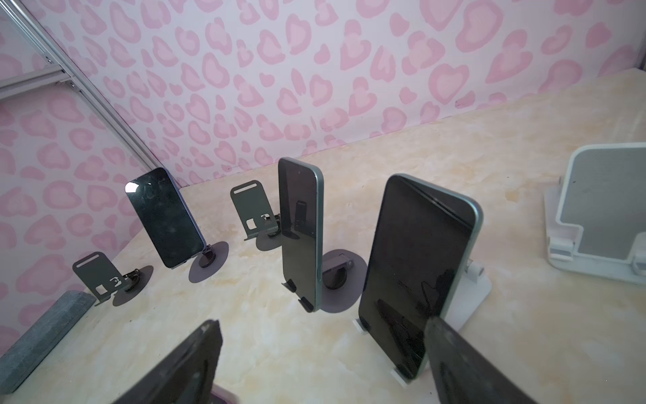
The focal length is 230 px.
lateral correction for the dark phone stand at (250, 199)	left
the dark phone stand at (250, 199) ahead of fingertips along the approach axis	26 centimetres
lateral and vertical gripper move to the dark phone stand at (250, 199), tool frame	left: 11 centimetres and down: 7 centimetres
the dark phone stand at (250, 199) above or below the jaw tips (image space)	above
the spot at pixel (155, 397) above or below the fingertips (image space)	below
